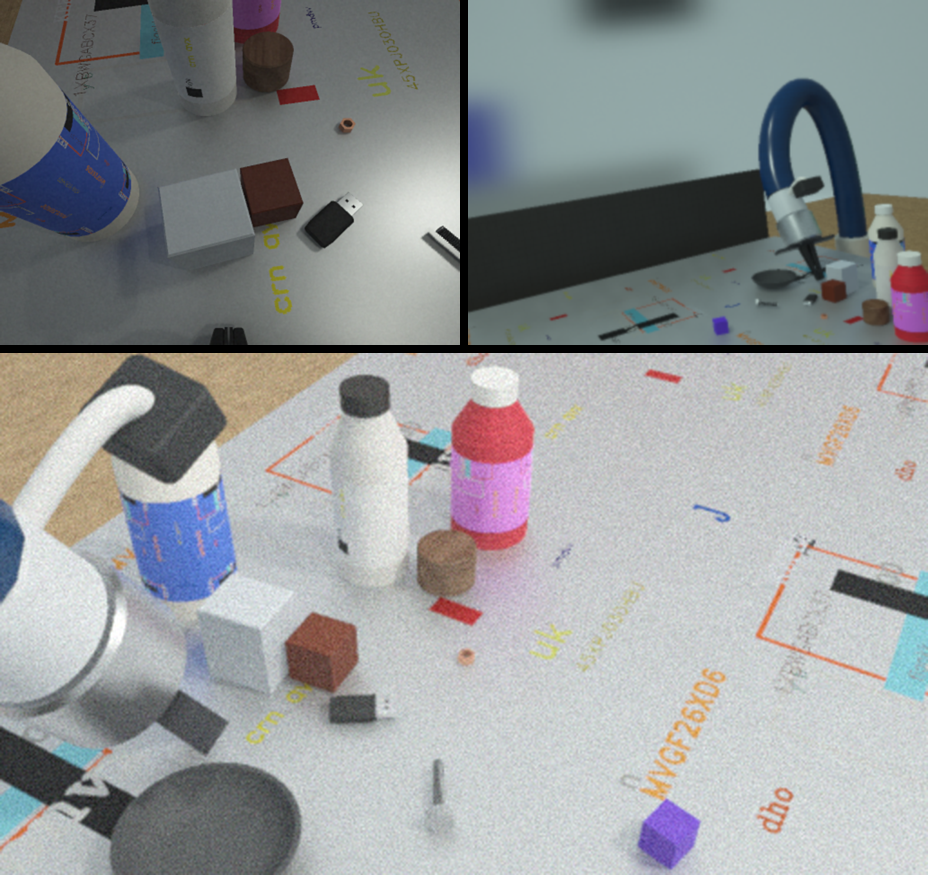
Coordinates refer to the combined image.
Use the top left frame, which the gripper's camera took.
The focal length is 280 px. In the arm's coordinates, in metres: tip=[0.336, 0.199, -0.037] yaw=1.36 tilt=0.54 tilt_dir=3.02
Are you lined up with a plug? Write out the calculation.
Plug: at (332, 220)
Going straight down, the gripper lands at: (229, 333)
Error right in the image ≈ 0.065 m
Error up in the image ≈ 0.061 m
Image right, in the arm's axes = (cos(yaw), sin(yaw)) = (cos(1.36), sin(1.36)) = (0.209, 0.978)
Image up, in the arm's axes = (-sin(yaw), cos(yaw)) = (-0.978, 0.209)
Move = error right × image right + error up × image up = 0.065 × (0.209, 0.978) + 0.061 × (-0.978, 0.209) = (-0.046, 0.076) m
Goal = tip + move = (0.336, 0.199) + (-0.046, 0.076) = (0.290, 0.275) m
Distance to move = √((-0.046)² + 0.076²) = 0.089 m
Lined up (within 0.02 m)? 0.089 ≥ 0.02, so no
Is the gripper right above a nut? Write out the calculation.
Nut: at (348, 123)
Going straight down, the gripper lands at: (229, 333)
Error right in the image ≈ 0.090 m
Error up in the image ≈ 0.137 m
Image right, in the arm's axes = (cos(yaw), sin(yaw)) = (cos(1.36), sin(1.36)) = (0.209, 0.978)
Image up, in the arm's axes = (-sin(yaw), cos(yaw)) = (-0.978, 0.209)
Move = error right × image right + error up × image up = 0.090 × (0.209, 0.978) + 0.137 × (-0.978, 0.209) = (-0.115, 0.117) m
Goal = tip + move = (0.336, 0.199) + (-0.115, 0.117) = (0.221, 0.316) m
Distance to move = √((-0.115)² + 0.117²) = 0.164 m
Lined up (within 0.02 m)? 0.164 ≥ 0.02, so no
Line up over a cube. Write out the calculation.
Cube: at (270, 192)
Going straight down, the gripper lands at: (229, 333)
Error right in the image ≈ 0.026 m
Error up in the image ≈ 0.072 m
Image right, in the arm's axes = (cos(yaw), sin(yaw)) = (cos(1.36), sin(1.36)) = (0.209, 0.978)
Image up, in the arm's axes = (-sin(yaw), cos(yaw)) = (-0.978, 0.209)
Move = error right × image right + error up × image up = 0.026 × (0.209, 0.978) + 0.072 × (-0.978, 0.209) = (-0.065, 0.040) m
Goal = tip + move = (0.336, 0.199) + (-0.065, 0.040) = (0.271, 0.239) m
Distance to move = √((-0.065)² + 0.040²) = 0.076 m
Already lined up (within 0.02 m)? 0.076 ≥ 0.02, so no
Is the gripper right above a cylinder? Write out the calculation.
Cylinder: at (267, 61)
Going straight down, the gripper lands at: (229, 333)
Error right in the image ≈ 0.031 m
Error up in the image ≈ 0.176 m
Image right, in the arm's axes = (cos(yaw), sin(yaw)) = (cos(1.36), sin(1.36)) = (0.209, 0.978)
Image up, in the arm's axes = (-sin(yaw), cos(yaw)) = (-0.978, 0.209)
Move = error right × image right + error up × image up = 0.031 × (0.209, 0.978) + 0.176 × (-0.978, 0.209) = (-0.166, 0.067) m
Goal = tip + move = (0.336, 0.199) + (-0.166, 0.067) = (0.170, 0.266) m
Distance to move = √((-0.166)² + 0.067²) = 0.179 m
Lined up (within 0.02 m)? 0.179 ≥ 0.02, so no
